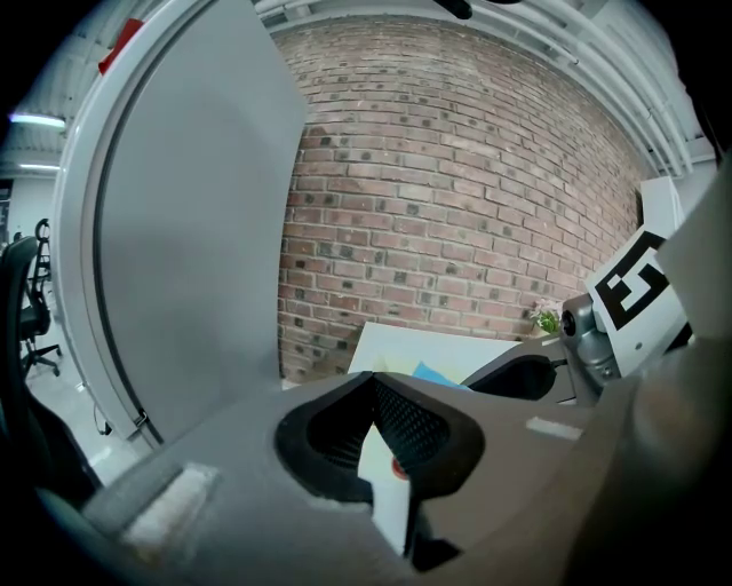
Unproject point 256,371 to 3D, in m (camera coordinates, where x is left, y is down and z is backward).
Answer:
(0.357, 0.263, -0.468)

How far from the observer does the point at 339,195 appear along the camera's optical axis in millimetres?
538

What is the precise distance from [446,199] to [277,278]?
2.044ft

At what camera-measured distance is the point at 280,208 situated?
18.66 inches

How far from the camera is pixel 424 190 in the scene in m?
0.507

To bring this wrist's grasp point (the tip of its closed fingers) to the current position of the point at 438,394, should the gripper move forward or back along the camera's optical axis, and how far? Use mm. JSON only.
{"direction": "back", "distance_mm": 42}

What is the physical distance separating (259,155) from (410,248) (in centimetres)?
50.4

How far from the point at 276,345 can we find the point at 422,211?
704 mm

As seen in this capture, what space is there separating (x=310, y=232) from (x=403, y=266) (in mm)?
341

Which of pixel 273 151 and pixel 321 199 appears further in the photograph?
pixel 321 199

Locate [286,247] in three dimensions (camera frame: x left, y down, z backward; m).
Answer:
(0.301, -0.155, -0.592)

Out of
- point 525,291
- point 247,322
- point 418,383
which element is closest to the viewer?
point 418,383

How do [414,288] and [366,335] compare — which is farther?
[414,288]

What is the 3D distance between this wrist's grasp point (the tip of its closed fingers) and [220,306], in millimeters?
390

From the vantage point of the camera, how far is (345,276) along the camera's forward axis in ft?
1.933

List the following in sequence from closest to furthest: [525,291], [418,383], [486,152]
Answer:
[418,383]
[486,152]
[525,291]

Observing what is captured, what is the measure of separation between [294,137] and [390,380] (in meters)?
0.673

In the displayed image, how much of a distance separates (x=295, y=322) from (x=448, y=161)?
0.814 meters

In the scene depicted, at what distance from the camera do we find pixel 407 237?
0.543 m

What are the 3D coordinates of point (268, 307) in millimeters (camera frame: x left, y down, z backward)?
(322, 57, -509)

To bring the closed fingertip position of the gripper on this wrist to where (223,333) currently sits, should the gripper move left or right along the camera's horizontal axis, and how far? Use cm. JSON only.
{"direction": "left", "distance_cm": 34.4}

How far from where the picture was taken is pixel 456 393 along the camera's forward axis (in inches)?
2.60

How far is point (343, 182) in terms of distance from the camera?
20.80 inches

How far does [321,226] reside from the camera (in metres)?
0.564

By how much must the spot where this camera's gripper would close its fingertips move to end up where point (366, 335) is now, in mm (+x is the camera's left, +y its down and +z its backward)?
(13, 79, -375)

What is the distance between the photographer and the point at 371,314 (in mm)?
605
